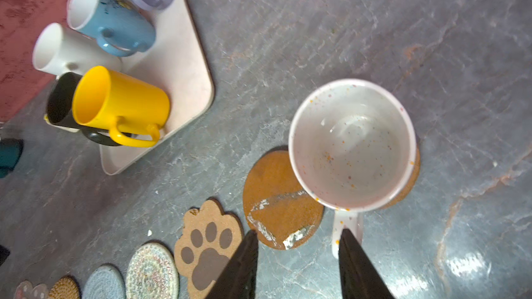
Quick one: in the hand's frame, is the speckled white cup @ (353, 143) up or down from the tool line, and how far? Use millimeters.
It's 42 mm down in the gripper's frame.
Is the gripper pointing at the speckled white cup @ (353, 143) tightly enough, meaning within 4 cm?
no
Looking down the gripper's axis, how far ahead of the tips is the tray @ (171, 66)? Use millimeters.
333 mm from the fingertips.
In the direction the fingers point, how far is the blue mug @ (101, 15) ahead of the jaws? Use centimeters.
30.9 cm.
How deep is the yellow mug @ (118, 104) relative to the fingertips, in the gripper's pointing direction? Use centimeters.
21.1 cm from the fingertips.
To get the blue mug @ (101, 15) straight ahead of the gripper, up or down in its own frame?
To aim directly at the blue mug @ (101, 15), the end effector must shift, in its own frame, up.
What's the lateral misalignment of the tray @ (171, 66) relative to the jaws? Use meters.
My estimate is 0.223 m to the left.
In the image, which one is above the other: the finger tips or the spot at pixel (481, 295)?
In the image, the finger tips are above the spot at pixel (481, 295).
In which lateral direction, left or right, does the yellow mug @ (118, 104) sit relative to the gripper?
My answer: left.
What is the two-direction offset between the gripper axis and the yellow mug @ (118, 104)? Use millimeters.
Go 238 mm to the left and 24 mm down.
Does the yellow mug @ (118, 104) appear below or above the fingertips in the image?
In the image, the yellow mug @ (118, 104) is above the fingertips.
